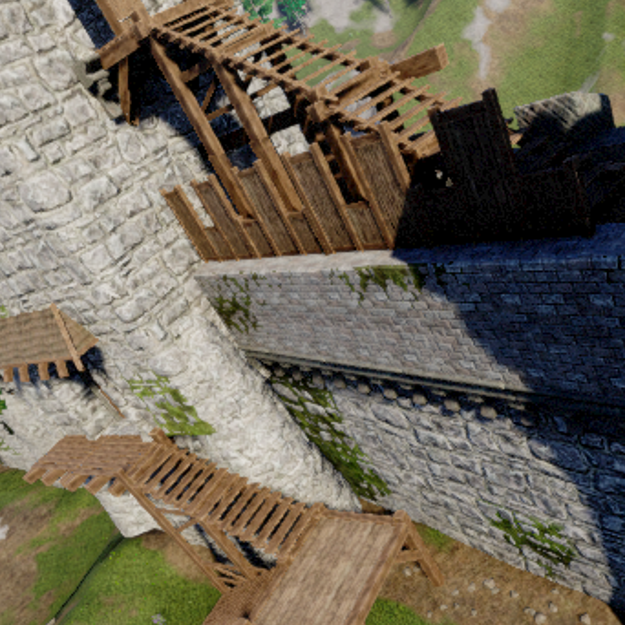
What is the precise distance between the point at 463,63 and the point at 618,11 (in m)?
15.8

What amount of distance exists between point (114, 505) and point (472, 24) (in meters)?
64.4

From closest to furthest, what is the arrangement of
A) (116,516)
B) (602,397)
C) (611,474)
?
(602,397), (611,474), (116,516)

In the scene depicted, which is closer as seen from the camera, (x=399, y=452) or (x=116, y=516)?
(x=399, y=452)

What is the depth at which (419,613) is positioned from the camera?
15.4m

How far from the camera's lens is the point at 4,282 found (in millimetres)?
18061

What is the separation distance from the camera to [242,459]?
17.4 metres

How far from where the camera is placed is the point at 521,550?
14.4 metres

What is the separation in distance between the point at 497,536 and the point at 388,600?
3.99 m

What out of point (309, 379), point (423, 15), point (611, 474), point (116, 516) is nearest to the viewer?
point (611, 474)

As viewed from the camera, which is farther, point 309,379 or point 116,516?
point 116,516

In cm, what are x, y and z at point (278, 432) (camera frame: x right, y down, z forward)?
(-94, 372, 1762)

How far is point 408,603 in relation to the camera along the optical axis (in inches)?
622

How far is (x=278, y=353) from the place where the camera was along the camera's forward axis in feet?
53.5

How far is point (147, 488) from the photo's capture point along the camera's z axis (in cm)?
1745

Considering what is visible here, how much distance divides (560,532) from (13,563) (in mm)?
27108

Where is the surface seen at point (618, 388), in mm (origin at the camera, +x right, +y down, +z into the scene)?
(4701, 1168, 8379)

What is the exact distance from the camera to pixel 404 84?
11.7 metres

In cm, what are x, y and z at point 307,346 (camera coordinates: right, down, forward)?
(-3, 95, 1493)

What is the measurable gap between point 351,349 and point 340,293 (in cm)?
167

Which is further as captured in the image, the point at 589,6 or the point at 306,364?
the point at 589,6

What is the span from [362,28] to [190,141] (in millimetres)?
71805

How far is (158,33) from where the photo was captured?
1412 centimetres
